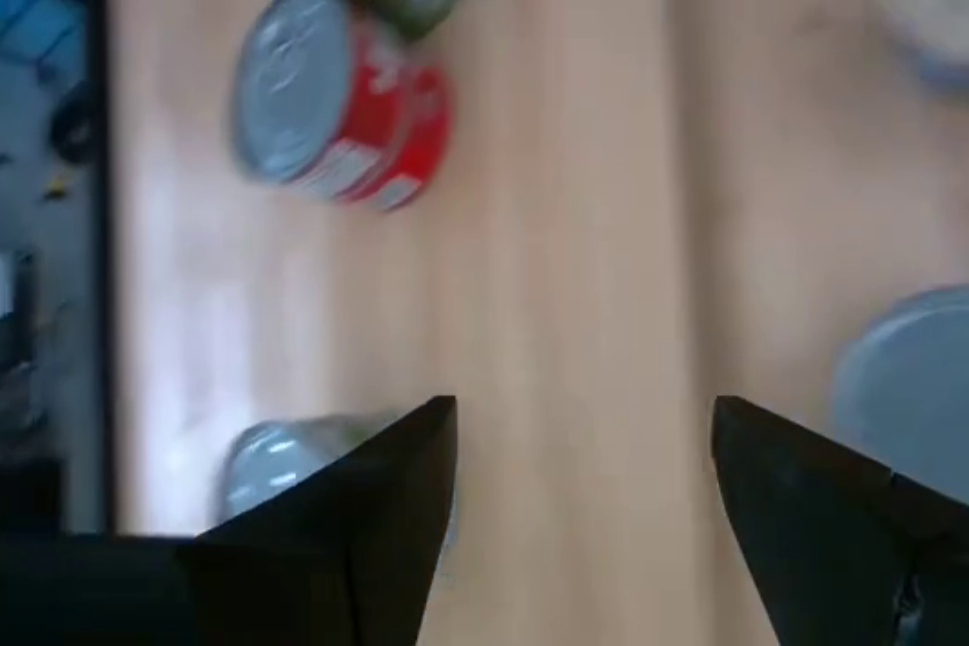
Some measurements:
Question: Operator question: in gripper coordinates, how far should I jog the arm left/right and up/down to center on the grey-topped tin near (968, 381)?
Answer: Go 4.9 inches to the right and 0.8 inches down.

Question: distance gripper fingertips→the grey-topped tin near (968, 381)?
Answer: Around 5.5 inches, I'd say.

